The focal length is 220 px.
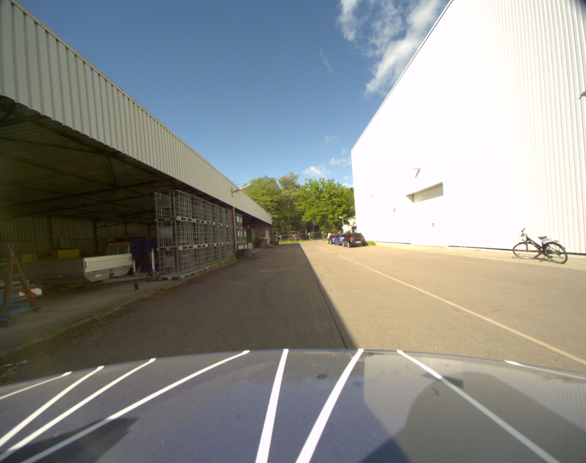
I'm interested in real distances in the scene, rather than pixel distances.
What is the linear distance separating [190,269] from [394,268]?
9482mm

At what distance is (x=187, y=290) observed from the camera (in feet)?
23.7

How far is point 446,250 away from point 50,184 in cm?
2233

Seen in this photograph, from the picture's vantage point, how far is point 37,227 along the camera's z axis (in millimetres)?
15565

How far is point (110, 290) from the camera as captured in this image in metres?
7.68

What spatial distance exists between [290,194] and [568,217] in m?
58.4

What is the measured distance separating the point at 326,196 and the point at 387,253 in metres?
36.5

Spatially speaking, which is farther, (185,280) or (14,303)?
(185,280)

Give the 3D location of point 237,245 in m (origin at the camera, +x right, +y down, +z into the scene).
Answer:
(-4.22, 1.07, 16.49)

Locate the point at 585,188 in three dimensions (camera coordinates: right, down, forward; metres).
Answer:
(9.87, -1.44, 7.88)

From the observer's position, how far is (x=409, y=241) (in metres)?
19.9

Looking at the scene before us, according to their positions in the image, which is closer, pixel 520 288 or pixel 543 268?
pixel 520 288

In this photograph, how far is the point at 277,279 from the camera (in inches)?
340

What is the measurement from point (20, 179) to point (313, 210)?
148ft

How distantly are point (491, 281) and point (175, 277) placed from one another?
432 inches

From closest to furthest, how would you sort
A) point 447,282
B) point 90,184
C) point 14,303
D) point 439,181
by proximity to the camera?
1. point 14,303
2. point 447,282
3. point 90,184
4. point 439,181

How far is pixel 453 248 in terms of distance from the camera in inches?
571

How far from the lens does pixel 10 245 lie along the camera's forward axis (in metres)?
13.9

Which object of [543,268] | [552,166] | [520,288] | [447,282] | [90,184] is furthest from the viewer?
[90,184]

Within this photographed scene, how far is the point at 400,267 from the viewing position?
998 centimetres

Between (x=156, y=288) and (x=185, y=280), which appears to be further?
(x=185, y=280)

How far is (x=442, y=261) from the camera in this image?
10.6m

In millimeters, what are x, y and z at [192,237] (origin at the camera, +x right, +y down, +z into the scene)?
(-4895, 308, 10576)
